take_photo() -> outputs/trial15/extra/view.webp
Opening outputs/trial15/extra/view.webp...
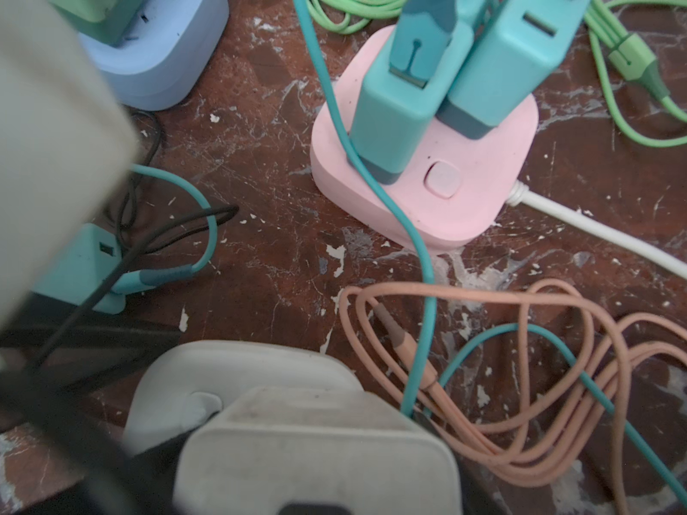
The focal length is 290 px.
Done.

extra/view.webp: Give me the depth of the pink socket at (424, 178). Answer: Roughly 14.2cm.
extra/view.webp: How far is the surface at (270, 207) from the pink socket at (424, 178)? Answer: Roughly 8.2cm in a straight line.
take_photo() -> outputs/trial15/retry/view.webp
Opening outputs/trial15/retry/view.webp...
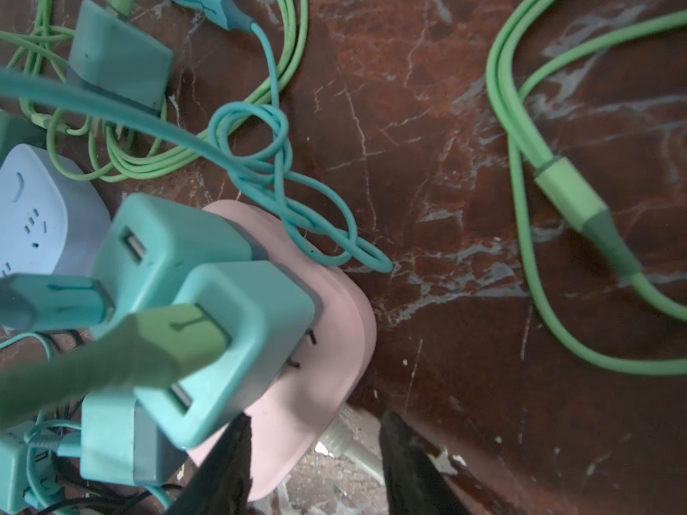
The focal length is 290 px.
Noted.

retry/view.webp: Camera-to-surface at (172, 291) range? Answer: Around 7.4cm.
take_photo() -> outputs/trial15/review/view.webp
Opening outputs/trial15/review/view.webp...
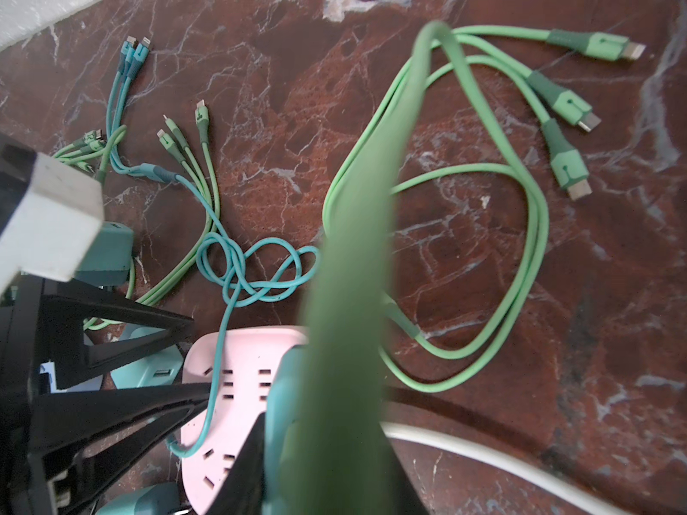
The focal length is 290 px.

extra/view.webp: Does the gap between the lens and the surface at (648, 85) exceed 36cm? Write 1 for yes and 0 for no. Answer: 0
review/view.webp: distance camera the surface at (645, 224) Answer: Its depth is about 14.5cm.
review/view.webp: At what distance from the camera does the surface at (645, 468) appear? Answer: It's roughly 13.4cm from the lens.
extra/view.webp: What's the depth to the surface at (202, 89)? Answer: Maybe 17.3cm.
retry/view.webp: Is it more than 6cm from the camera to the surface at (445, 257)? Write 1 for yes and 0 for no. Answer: 1
